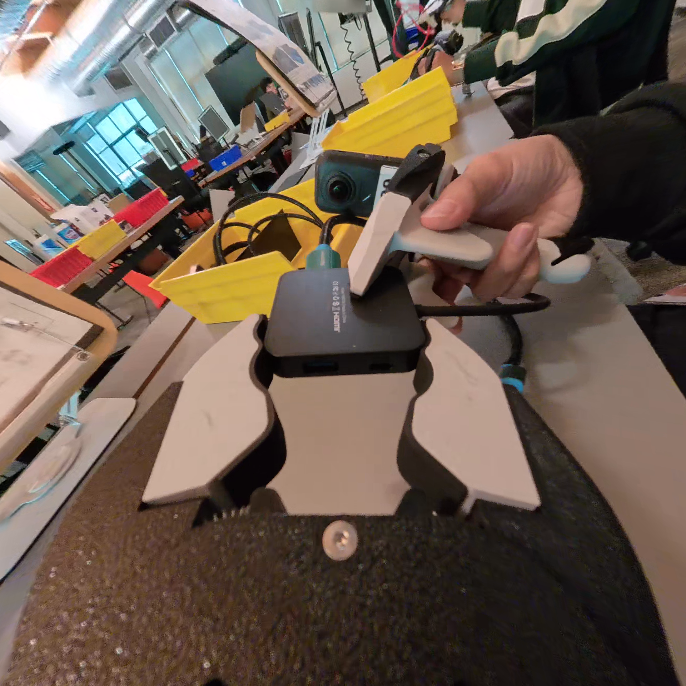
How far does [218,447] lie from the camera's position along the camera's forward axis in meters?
0.069

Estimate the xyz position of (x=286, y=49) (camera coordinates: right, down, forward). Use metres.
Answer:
(-0.190, -0.985, 0.966)

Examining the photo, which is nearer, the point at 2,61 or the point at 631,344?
the point at 631,344

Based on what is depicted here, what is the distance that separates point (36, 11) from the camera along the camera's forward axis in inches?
145.85

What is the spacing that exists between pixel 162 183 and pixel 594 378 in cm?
447.9

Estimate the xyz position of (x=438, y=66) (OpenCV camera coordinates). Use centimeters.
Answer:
(22.7, -65.4, 68.0)

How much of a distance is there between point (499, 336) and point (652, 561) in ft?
0.501

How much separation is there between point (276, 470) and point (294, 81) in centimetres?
119.4

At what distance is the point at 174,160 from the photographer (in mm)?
2899

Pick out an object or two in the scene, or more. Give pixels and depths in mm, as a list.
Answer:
- wooden-edged board (56, 352): 342 mm
- black hdmi switch (343, 327): 113 mm
- green-collared plug (322, 256): 156 mm

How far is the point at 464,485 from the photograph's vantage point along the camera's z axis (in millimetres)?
61

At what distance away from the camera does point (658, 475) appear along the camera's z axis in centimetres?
14.7

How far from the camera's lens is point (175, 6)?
494.4 centimetres

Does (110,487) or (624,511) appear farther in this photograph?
(624,511)

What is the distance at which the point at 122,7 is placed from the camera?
4.235 m

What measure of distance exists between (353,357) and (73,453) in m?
0.500

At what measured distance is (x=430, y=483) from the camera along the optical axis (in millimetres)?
69

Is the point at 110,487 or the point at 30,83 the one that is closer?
the point at 110,487
